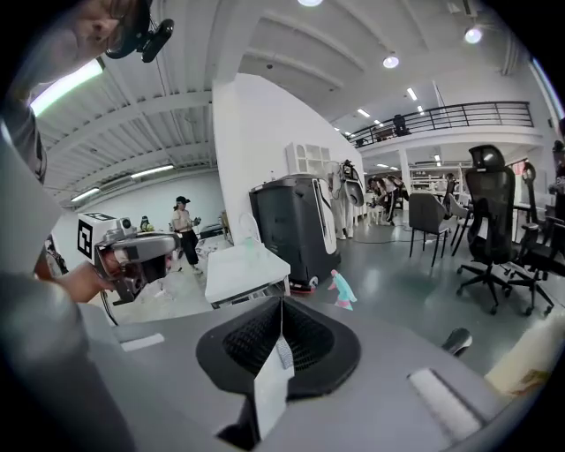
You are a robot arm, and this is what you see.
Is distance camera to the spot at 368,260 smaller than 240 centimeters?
yes
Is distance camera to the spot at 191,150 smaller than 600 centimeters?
yes
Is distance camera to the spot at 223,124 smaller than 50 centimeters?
no
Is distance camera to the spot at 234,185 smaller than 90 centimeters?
no
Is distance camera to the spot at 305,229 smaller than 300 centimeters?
yes
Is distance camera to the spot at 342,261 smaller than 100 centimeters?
no
